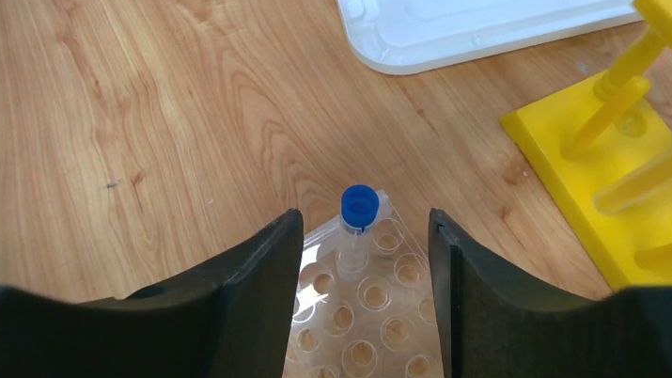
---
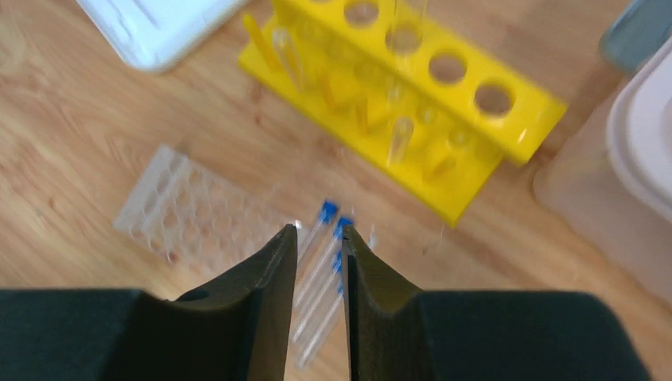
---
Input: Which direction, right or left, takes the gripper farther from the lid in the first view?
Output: left
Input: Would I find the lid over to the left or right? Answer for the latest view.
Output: left
